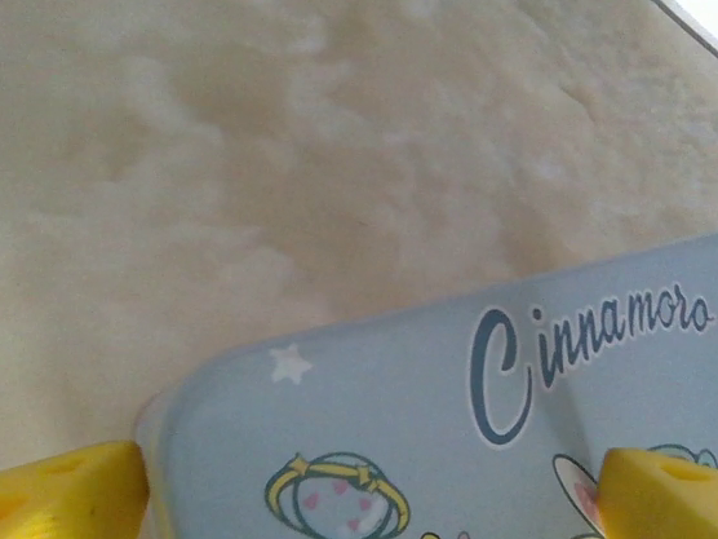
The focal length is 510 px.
Can you estimate how far the point at (360,482) is from the tin @ (506,398) (centimeters)?
Answer:
approx. 3.0 centimeters
Can you estimate how far the point at (119,88) is from the point at (517,338) (centimeters)?
Answer:
approx. 13.1 centimeters
Can you estimate how far the point at (666,507) is from the point at (558,210) (centimeters)?
Answer:
approx. 17.2 centimeters
Can you estimate how far the point at (540,147) is from the point at (452,401) (centimeters)?
Answer:
approx. 18.1 centimeters
I'm checking: the point at (360,482) further than 3 centimeters from the camera? Return a boolean.
Answer:
true
From this vantage point, how far off is the point at (452,401) (centimeters)?
Answer:
approx. 8.1 centimeters
